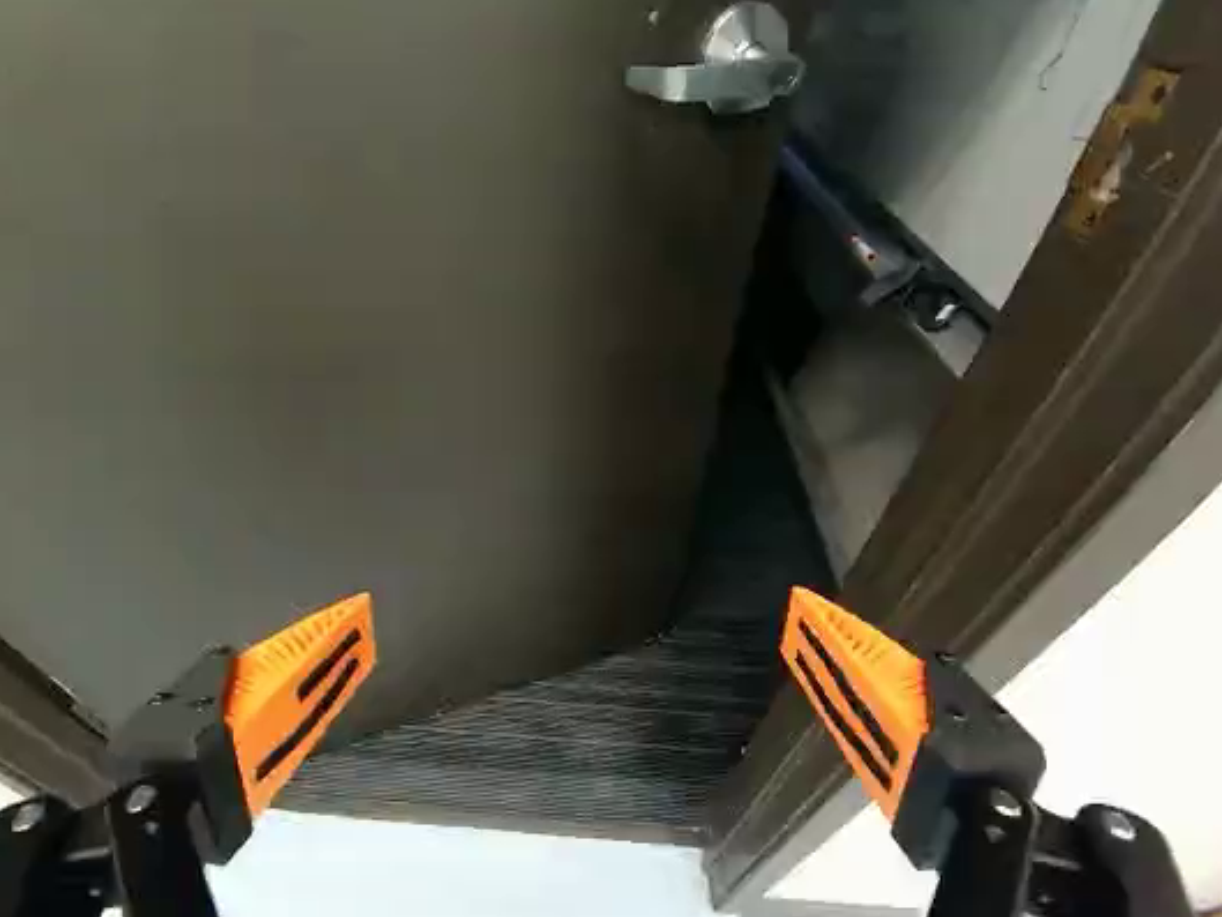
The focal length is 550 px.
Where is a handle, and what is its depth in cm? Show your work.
Pixel: (735, 68)
Edge pixels: (699, 42), (744, 115)
Apparent size = sqrt((744 - 699)^2 + (115 - 42)^2) = 86 px
True size ≈ 7.5 cm
Distance from the camera = focal length * true size / apparent size = 550 * 7.5 / 86 = 48.0 cm
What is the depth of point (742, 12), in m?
0.464
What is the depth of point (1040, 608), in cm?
29.5
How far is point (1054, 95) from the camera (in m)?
0.669
